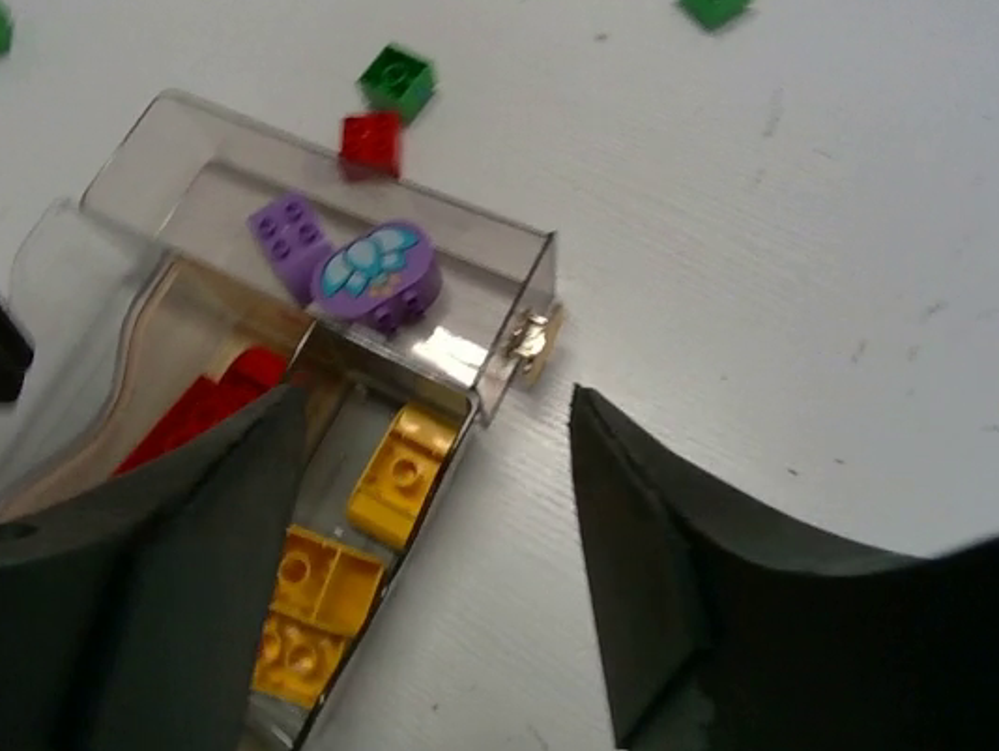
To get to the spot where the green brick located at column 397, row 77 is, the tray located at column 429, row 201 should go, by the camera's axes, 2.2 cm to the left, 8.4 cm up and 7.5 cm forward.
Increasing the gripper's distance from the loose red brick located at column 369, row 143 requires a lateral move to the right.
